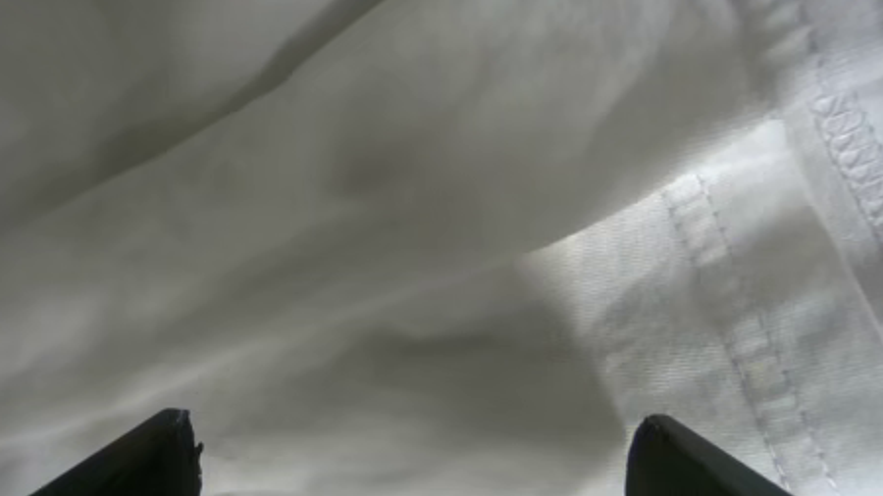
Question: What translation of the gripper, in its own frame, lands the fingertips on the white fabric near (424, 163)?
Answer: 0.2 cm right, 2.7 cm up, 4.8 cm forward

